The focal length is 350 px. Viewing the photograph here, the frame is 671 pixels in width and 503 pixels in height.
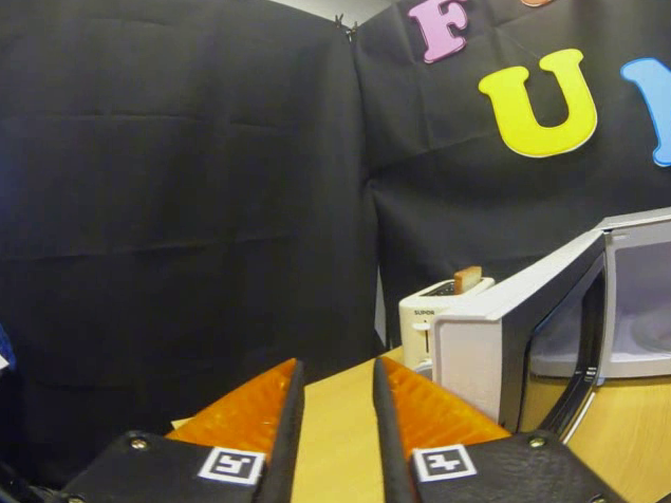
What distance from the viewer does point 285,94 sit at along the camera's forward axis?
967 mm

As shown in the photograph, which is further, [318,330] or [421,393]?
[318,330]

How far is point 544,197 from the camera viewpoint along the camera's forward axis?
0.74 meters

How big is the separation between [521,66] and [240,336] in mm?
1131

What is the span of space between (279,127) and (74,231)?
0.66 meters

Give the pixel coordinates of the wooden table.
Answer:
(670, 441)

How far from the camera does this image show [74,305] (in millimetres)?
622

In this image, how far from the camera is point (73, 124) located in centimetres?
60.5

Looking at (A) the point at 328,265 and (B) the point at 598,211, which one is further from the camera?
(A) the point at 328,265

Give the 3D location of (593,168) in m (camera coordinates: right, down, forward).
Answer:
(0.606, -0.210, 0.625)

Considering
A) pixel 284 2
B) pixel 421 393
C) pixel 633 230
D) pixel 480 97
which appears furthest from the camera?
pixel 284 2

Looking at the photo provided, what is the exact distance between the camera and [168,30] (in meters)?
0.73

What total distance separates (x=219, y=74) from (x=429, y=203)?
30.57 inches

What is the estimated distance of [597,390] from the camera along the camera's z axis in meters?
0.33

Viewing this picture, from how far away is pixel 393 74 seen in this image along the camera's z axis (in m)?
1.06

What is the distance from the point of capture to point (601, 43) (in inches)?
19.68

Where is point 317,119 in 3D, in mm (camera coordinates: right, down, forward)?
(-59, -480, 1030)

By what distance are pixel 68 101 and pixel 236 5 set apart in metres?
0.69
